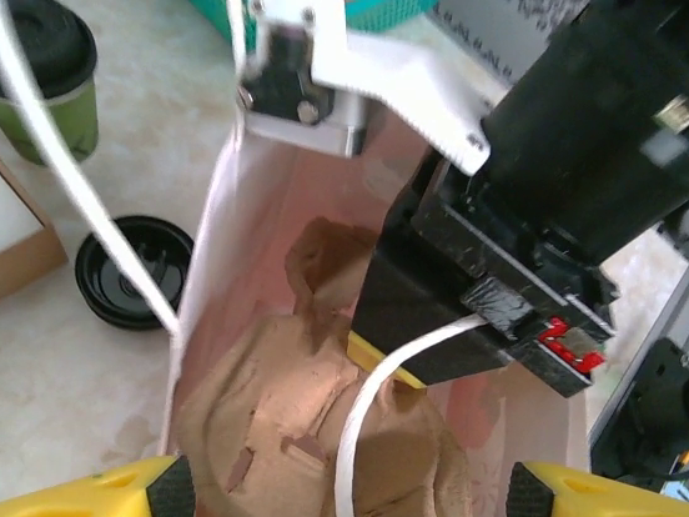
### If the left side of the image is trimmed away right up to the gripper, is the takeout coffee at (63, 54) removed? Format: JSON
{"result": "yes"}

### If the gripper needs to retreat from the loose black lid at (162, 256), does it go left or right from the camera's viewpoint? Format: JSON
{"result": "right"}

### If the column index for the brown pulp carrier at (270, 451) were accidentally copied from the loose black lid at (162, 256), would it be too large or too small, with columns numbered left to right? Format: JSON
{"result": "too small"}

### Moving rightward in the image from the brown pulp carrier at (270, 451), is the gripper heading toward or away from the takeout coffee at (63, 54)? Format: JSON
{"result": "away from"}

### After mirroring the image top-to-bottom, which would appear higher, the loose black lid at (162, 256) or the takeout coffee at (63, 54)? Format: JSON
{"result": "the loose black lid"}

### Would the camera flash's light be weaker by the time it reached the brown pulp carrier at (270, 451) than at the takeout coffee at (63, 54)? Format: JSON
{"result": "no"}

